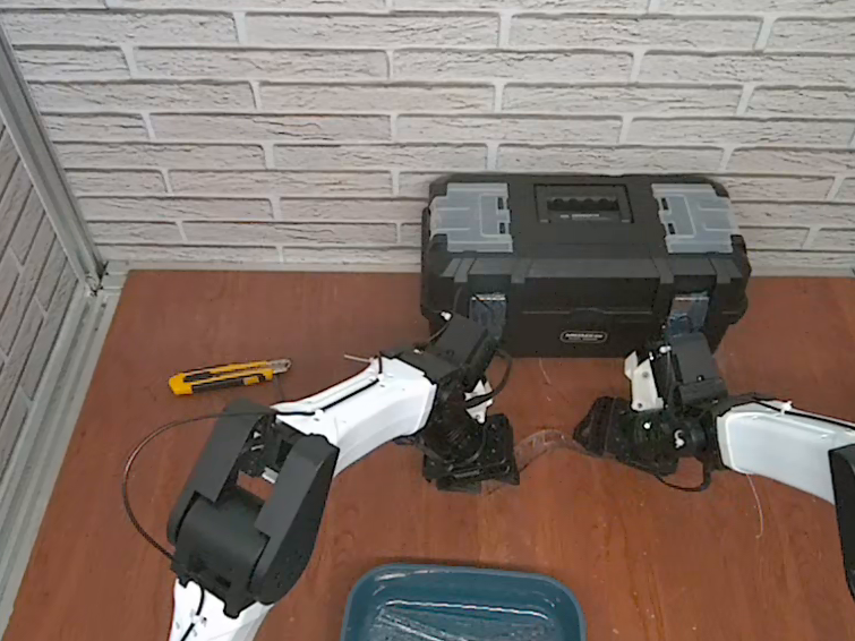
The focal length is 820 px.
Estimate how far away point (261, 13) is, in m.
0.96
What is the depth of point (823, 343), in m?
1.16
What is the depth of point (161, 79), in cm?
102.7
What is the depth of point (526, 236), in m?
1.03
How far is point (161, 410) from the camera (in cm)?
107.8
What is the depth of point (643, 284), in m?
1.01
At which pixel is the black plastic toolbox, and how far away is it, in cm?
(638, 266), 100.7 cm
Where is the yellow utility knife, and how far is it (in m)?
(213, 374), 1.098 m
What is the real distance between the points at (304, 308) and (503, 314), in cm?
31.8
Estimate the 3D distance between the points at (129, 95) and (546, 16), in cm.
53.0
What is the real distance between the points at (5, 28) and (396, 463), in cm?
69.8
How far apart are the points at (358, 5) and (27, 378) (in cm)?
65.1
